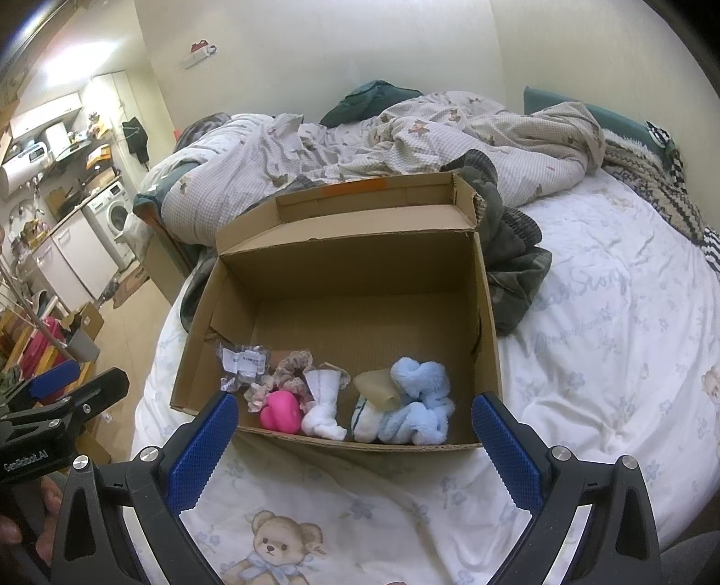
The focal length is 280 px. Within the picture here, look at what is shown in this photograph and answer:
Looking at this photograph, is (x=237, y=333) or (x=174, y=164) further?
(x=174, y=164)

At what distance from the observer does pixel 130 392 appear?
97.3cm

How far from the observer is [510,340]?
0.299 m

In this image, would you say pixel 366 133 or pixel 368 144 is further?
pixel 366 133

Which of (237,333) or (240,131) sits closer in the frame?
(237,333)

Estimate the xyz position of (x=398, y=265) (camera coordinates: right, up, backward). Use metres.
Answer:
(0.040, 0.029, -0.293)

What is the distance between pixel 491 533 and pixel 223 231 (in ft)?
1.400

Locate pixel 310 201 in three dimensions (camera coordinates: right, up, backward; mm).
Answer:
(-79, 148, -438)

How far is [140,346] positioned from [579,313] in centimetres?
177.4

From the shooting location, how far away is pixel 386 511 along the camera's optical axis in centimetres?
19.1

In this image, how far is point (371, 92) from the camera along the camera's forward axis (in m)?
1.174

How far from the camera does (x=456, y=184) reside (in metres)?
0.360

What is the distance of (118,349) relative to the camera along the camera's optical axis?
1227mm

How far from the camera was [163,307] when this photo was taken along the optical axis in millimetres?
1404

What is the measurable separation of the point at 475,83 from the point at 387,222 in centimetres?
163.3

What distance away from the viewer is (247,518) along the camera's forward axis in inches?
7.71

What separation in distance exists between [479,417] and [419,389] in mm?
134

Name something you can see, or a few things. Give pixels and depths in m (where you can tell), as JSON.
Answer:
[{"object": "pink soft toy", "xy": [281, 411], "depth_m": 0.247}, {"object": "knotted white sock", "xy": [322, 404], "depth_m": 0.253}, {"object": "open cardboard box", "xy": [488, 317], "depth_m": 0.198}, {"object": "clear plastic packet", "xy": [243, 362]}]
